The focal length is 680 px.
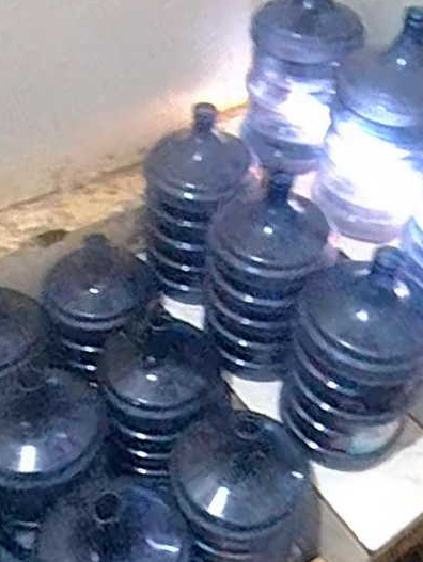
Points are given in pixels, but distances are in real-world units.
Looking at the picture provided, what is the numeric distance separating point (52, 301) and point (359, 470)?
74.5cm

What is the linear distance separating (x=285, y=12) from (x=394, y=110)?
36.2cm

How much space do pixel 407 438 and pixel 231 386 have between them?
391 mm

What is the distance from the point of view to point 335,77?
4.694ft

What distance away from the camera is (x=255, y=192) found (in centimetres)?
142.0

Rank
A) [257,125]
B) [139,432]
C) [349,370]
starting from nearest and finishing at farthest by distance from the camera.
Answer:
[349,370] < [139,432] < [257,125]

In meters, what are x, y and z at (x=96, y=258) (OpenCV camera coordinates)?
(-0.259, -0.051, 1.538)

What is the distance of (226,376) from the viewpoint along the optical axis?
153.8 cm

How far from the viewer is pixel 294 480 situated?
130.3 centimetres

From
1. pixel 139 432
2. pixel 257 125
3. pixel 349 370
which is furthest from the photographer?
pixel 257 125

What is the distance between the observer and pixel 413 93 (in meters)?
1.324

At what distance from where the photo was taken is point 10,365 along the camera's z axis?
4.565ft

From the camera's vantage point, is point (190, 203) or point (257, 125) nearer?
point (190, 203)

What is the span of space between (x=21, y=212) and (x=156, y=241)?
12.74 inches

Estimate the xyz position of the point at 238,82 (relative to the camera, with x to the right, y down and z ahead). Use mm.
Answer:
(76, -551, 1850)

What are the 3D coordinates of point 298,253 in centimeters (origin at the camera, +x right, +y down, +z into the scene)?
(17.2, -5.5, 133.7)

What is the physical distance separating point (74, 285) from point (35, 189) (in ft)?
0.922

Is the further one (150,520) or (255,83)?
(255,83)

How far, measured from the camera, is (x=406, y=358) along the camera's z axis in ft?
3.971

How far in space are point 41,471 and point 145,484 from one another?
0.676ft

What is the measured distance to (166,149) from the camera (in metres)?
1.607

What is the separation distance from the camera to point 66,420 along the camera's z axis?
1.343 metres

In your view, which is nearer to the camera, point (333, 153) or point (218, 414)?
point (218, 414)
